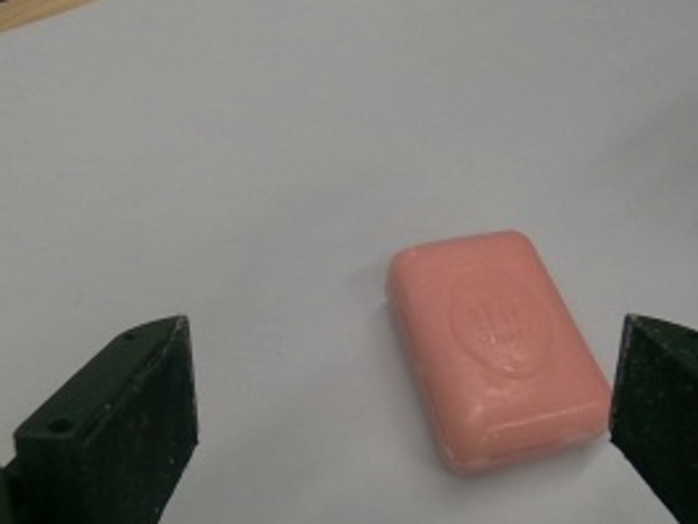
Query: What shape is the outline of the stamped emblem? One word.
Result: Oval
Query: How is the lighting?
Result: Dim and soft
Query: need width of the soap seen at (499, 348)
[cm] Number only.
Result: 5.4
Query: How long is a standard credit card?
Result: About 8.6 cm
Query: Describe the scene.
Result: A pink bar of soap with rounded corners and a stamped emblem lies on a plain pale grey-white surface. Two dark gripper fingers reach in from the lower left and lower right, with the soap close to the right one. A bit of light wood-coloured material shows in the top left corner.
